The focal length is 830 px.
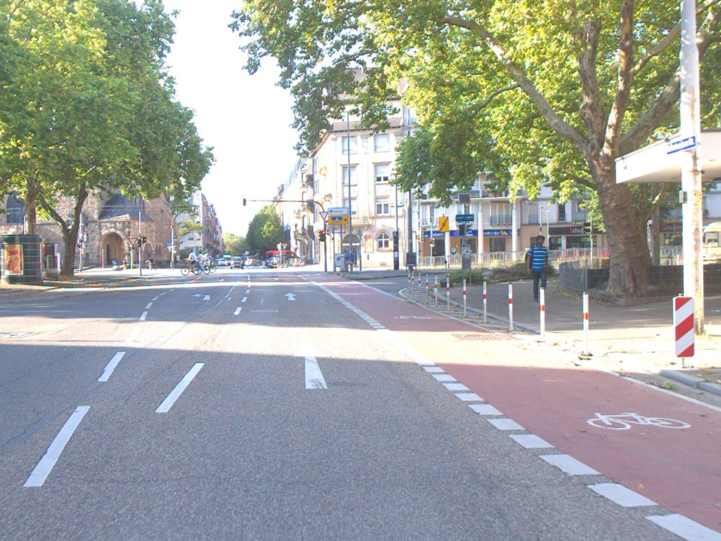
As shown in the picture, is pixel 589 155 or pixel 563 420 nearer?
pixel 563 420

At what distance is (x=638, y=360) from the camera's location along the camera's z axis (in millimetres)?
11813

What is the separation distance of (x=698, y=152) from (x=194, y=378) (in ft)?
35.7

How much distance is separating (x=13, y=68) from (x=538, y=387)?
101 feet

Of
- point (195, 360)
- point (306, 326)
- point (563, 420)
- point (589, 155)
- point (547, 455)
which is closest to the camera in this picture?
point (547, 455)

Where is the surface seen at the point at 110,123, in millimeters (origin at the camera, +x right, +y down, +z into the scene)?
(-13061, -7337, 42462)

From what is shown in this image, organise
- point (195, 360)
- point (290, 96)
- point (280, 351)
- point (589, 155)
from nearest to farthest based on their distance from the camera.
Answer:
point (195, 360), point (280, 351), point (589, 155), point (290, 96)

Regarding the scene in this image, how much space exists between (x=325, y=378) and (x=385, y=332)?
19.7 feet

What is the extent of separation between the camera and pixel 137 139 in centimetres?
5029

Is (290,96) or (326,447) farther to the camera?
(290,96)

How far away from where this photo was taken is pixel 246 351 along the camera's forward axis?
1286 cm

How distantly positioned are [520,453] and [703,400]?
3.49 m

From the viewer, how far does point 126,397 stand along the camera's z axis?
8.59m

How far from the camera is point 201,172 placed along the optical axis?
6464cm

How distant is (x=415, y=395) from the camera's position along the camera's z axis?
8.97 meters

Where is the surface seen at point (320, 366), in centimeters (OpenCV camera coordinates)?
(-55, 123, 1119)

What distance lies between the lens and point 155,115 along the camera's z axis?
5087 cm

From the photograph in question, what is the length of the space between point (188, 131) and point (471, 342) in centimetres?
5292

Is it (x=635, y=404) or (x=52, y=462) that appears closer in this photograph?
(x=52, y=462)

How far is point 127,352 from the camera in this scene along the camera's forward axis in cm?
1235

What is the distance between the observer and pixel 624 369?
11.2 m

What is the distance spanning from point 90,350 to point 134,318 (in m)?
6.19

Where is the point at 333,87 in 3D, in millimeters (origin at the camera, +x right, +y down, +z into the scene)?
(-851, -5620, 26512)
